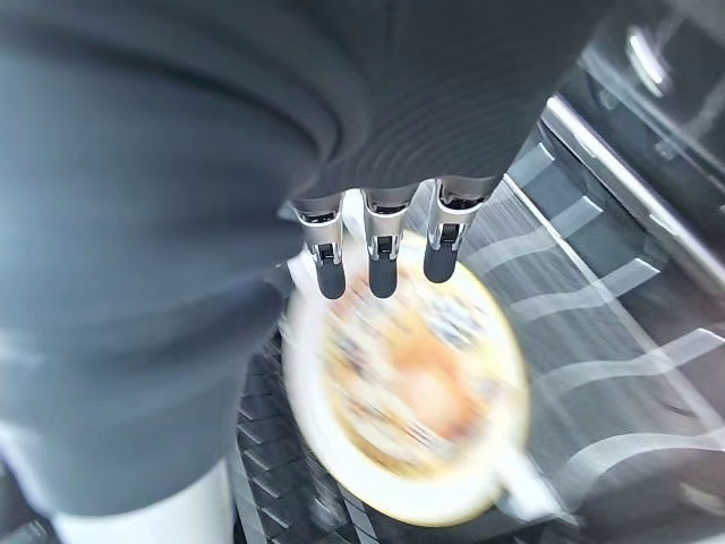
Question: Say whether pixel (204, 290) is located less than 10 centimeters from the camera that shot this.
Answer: yes

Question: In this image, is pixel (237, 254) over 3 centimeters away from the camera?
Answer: yes

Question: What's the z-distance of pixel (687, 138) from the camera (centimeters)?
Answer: 19.4 centimeters

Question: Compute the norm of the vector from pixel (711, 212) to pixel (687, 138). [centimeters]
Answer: 4.2 centimeters

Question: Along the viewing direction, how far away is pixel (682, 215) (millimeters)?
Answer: 203 millimeters

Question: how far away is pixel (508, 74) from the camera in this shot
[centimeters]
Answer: 6.5 centimeters

